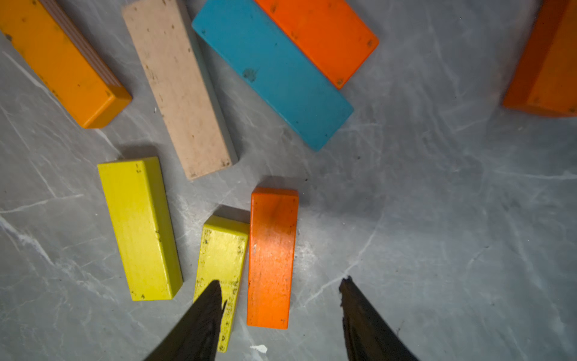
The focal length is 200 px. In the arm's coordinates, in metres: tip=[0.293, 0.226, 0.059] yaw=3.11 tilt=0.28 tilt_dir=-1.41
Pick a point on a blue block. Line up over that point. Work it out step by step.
Blue block: at (271, 71)
Spot straight below the gripper: (286, 252)
Gap right in the image: about -0.009 m
Gap up in the image: about 0.099 m
Image right, in the arm's axes = (cos(yaw), sin(yaw)) = (cos(3.11), sin(3.11)) = (-1.000, 0.032)
Image up, in the arm's axes = (-sin(yaw), cos(yaw)) = (-0.032, -1.000)
Move = gap right * image right + gap up * image up = -0.009 * (-1.000, 0.032) + 0.099 * (-0.032, -1.000) = (0.006, -0.099) m
Goal = tip + move = (0.293, 0.226) + (0.006, -0.099) = (0.299, 0.127) m
Distance to move = sqrt(0.006^2 + (-0.099)^2) = 0.099 m
Lined up before moving (within 0.02 m)? 0.099 >= 0.02, so no
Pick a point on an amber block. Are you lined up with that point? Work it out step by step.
Amber block: at (62, 59)
Spot straight below the gripper: (286, 252)
Gap right in the image: about -0.125 m
Gap up in the image: about 0.105 m
Image right, in the arm's axes = (cos(yaw), sin(yaw)) = (cos(3.11), sin(3.11)) = (-1.000, 0.032)
Image up, in the arm's axes = (-sin(yaw), cos(yaw)) = (-0.032, -1.000)
Move = gap right * image right + gap up * image up = -0.125 * (-1.000, 0.032) + 0.105 * (-0.032, -1.000) = (0.122, -0.109) m
Goal = tip + move = (0.293, 0.226) + (0.122, -0.109) = (0.415, 0.117) m
Distance to move = sqrt(0.122^2 + (-0.109)^2) = 0.164 m
Lined up (within 0.02 m)? 0.164 >= 0.02, so no
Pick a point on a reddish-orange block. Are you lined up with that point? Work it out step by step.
Reddish-orange block: at (271, 256)
Spot straight below the gripper: (286, 252)
Gap right in the image: about -0.009 m
Gap up in the image: about -0.003 m
Image right, in the arm's axes = (cos(yaw), sin(yaw)) = (cos(3.11), sin(3.11)) = (-1.000, 0.032)
Image up, in the arm's axes = (-sin(yaw), cos(yaw)) = (-0.032, -1.000)
Move = gap right * image right + gap up * image up = -0.009 * (-1.000, 0.032) + (-0.003) * (-0.032, -1.000) = (0.009, 0.003) m
Goal = tip + move = (0.293, 0.226) + (0.009, 0.003) = (0.302, 0.229) m
Distance to move = sqrt(0.009^2 + 0.003^2) = 0.009 m
Lined up (within 0.02 m)? 0.009 < 0.02, so yes
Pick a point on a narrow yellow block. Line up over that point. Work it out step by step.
Narrow yellow block: at (223, 247)
Spot straight below the gripper: (286, 252)
Gap right in the image: about -0.040 m
Gap up in the image: about 0.002 m
Image right, in the arm's axes = (cos(yaw), sin(yaw)) = (cos(3.11), sin(3.11)) = (-1.000, 0.032)
Image up, in the arm's axes = (-sin(yaw), cos(yaw)) = (-0.032, -1.000)
Move = gap right * image right + gap up * image up = -0.040 * (-1.000, 0.032) + 0.002 * (-0.032, -1.000) = (0.040, -0.003) m
Goal = tip + move = (0.293, 0.226) + (0.040, -0.003) = (0.333, 0.223) m
Distance to move = sqrt(0.040^2 + (-0.003)^2) = 0.040 m
Lined up before moving (within 0.02 m)? 0.040 >= 0.02, so no
